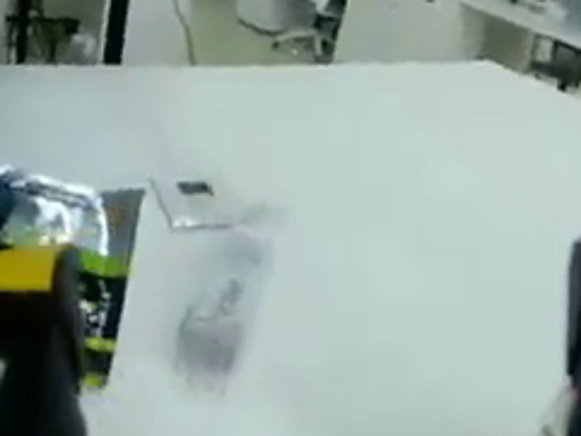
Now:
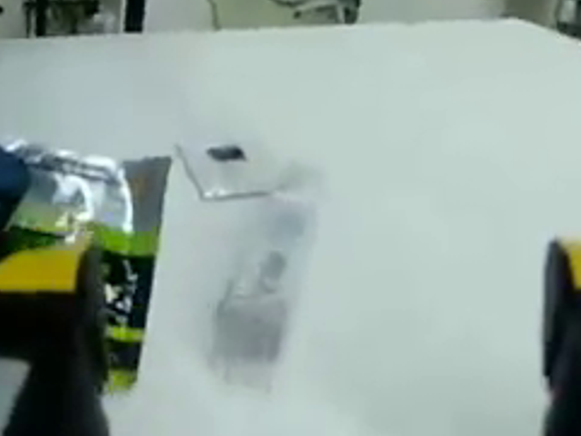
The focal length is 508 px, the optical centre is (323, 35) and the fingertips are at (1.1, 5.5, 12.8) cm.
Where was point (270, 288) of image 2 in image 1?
[228, 312]
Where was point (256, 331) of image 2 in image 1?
[214, 350]
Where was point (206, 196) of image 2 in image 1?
[174, 226]
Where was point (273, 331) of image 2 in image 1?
[228, 351]
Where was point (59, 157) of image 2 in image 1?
[41, 183]
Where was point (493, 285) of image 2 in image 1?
[442, 322]
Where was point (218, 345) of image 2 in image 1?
[180, 362]
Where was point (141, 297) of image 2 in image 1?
[113, 313]
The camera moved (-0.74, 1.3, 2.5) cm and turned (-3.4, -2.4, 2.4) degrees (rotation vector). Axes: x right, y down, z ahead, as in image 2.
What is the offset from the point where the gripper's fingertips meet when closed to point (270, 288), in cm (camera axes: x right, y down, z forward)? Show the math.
Same point in image 1: (228, 312)
Lens distortion: too large to triangulate
Depth by eye: about 19.9 cm
Right of the camera: about -2.3 cm
Down from the camera: about 11.0 cm
Offset = (right, down, depth) - fingertips = (-2.3, 11.0, 19.9) - (1.1, 5.5, 12.8) = (-3.4, 5.5, 7.1) cm
Between the fingers? no
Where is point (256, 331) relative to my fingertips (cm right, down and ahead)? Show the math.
Same point in image 1: (214, 350)
Lens distortion: too large to triangulate
Depth by eye: about 17.7 cm
Right of the camera: about -2.7 cm
Down from the camera: about 11.9 cm
Offset = (right, down, depth) - fingertips = (-2.7, 11.9, 17.7) - (1.1, 5.5, 12.8) = (-3.8, 6.4, 4.9) cm
Between the fingers? no
